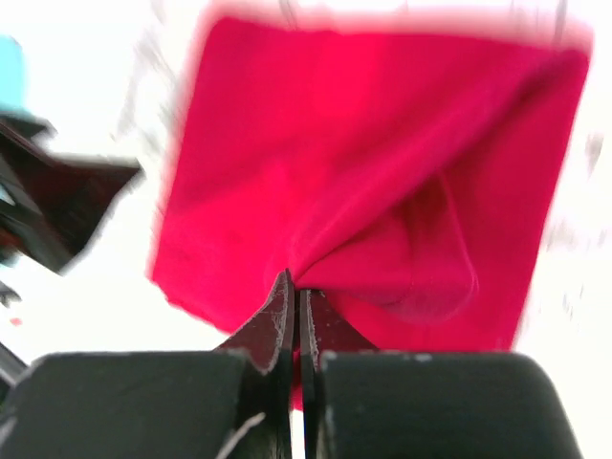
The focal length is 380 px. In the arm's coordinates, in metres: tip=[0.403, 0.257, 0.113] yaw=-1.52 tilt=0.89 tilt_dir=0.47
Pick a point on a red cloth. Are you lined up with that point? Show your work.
Red cloth: pixel (381, 164)
Spot straight below the gripper: (369, 252)
Error right in the image ≈ 0.013 m
Error up in the image ≈ 0.051 m
Image right, in the arm's axes = (cos(yaw), sin(yaw)) = (cos(-1.52), sin(-1.52)) = (0.051, -0.999)
Image up, in the arm's axes = (-sin(yaw), cos(yaw)) = (0.999, 0.051)
Move = error right × image right + error up × image up = 0.013 × (0.051, -0.999) + 0.051 × (0.999, 0.051) = (0.052, -0.010) m
New position = tip + move = (0.403, 0.257) + (0.052, -0.010) = (0.455, 0.247) m
Length of the move = √(0.052² + (-0.010)²) = 0.053 m
Lined up (within 0.02 m)? 0.053 ≥ 0.02, so no
